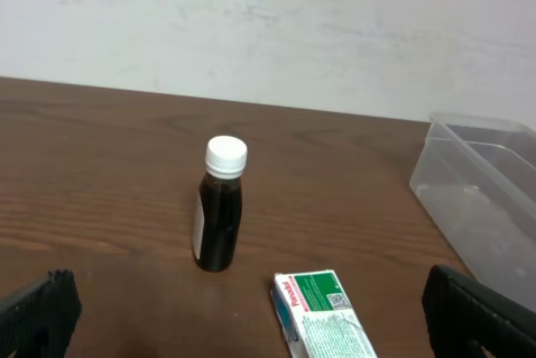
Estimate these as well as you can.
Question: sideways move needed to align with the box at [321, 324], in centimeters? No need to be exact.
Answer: right: 5 centimeters

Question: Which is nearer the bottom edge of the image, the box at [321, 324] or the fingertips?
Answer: the box at [321, 324]

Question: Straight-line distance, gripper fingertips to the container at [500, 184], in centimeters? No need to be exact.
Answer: ~32 centimeters

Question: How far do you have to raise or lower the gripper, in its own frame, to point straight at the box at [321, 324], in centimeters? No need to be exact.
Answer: down: 14 centimeters

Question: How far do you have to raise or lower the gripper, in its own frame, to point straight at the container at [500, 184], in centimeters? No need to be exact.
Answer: down: 9 centimeters

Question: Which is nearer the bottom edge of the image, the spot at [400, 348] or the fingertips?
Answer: the spot at [400, 348]

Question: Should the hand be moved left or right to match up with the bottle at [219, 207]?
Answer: left

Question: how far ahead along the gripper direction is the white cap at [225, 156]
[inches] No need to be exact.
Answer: ~6 inches

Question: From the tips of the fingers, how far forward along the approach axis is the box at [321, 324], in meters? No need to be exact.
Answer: ~0.10 meters

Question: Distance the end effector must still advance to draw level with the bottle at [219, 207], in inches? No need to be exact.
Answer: ~6 inches

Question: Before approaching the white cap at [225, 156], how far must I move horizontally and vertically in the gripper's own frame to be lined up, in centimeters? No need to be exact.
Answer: left: 1 centimeter / down: 4 centimeters

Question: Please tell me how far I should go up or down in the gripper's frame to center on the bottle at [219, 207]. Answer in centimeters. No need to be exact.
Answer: down: 8 centimeters

